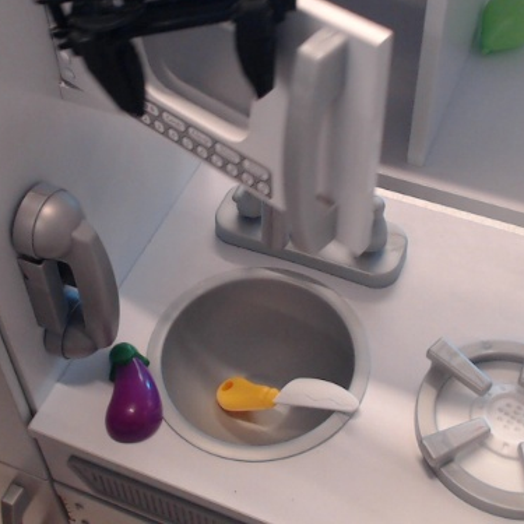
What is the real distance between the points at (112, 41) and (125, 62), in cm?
2.0
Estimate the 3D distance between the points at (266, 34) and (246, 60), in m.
0.017
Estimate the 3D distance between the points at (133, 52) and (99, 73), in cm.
2.9
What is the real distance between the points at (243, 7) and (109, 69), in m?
0.065
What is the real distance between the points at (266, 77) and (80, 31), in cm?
7.9
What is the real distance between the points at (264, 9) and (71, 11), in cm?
7.9
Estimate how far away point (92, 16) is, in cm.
34.4
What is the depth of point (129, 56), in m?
0.373
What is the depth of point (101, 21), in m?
0.348
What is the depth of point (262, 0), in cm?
33.3
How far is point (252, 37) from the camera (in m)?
0.342
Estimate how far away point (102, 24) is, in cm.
34.6
